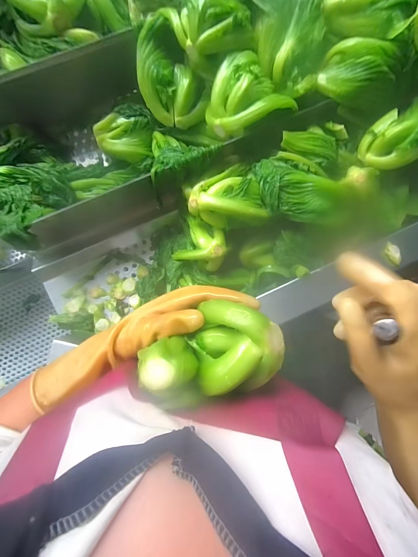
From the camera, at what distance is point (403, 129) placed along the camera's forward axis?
18.26 inches

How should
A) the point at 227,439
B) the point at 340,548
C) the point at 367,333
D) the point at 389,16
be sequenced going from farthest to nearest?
1. the point at 389,16
2. the point at 367,333
3. the point at 227,439
4. the point at 340,548

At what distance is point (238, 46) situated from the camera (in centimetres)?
46.1

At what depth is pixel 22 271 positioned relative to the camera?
644 millimetres

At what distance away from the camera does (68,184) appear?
52.4cm

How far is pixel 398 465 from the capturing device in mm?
252

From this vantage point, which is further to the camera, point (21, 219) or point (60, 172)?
point (60, 172)

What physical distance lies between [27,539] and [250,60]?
644mm

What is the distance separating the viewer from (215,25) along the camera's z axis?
1.447 feet

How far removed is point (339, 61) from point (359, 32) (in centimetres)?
6.7

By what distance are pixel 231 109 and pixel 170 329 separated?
407 millimetres

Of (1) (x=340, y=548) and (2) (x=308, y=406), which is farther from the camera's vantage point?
(2) (x=308, y=406)

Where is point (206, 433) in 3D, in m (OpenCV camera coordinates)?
(-0.001, 0.121, 0.207)

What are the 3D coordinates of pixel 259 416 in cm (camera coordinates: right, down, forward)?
(4.4, 12.1, 23.3)

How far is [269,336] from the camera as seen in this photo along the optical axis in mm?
217

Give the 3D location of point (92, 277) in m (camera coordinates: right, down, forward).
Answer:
(-0.248, -0.001, 0.572)

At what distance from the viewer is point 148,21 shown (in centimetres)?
47.0

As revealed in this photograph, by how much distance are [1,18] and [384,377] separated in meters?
0.851

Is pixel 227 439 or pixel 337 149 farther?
pixel 337 149

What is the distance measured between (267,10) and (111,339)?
0.585 m

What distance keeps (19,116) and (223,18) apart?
43.4 centimetres

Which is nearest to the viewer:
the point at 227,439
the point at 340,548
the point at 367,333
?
the point at 340,548

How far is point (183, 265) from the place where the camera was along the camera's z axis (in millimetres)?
511
